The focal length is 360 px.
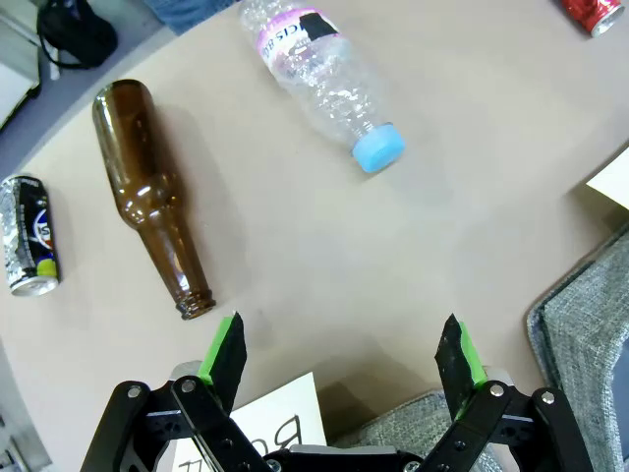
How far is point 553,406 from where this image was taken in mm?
80

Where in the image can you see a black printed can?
(29, 249)

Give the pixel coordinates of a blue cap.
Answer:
(378,148)

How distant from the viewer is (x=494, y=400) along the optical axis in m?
0.086

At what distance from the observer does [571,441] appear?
0.217 feet

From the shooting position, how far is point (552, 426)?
7.3cm

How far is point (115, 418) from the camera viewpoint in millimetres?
80

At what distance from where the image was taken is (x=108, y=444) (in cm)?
7.1

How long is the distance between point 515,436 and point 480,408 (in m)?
0.022

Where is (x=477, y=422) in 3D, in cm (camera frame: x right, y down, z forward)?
(4.5, 4.7, 7.9)

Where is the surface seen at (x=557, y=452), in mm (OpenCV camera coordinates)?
(65, 54, 64)

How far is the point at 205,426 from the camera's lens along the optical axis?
8.0cm

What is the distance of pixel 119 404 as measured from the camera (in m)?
0.086

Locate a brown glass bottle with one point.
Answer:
[152, 197]
